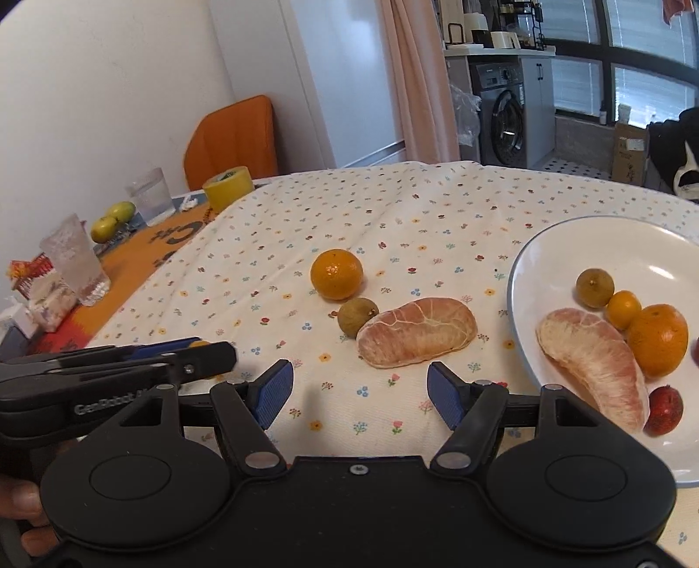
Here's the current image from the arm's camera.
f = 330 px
**Question:** What's the distance to the spot at pixel 152,312 from the camera position?
[A] 23.4 inches [B] 11.6 inches [C] 47.2 inches
**Answer:** B

**Question:** Say which is nearer to the lens: the spot at pixel 260,240 or the spot at pixel 239,541.
[A] the spot at pixel 260,240 [B] the spot at pixel 239,541
**Answer:** B

**Question:** the spot at pixel 417,213 vs the spot at pixel 545,352, which is further away
[A] the spot at pixel 417,213 [B] the spot at pixel 545,352
**Answer:** A

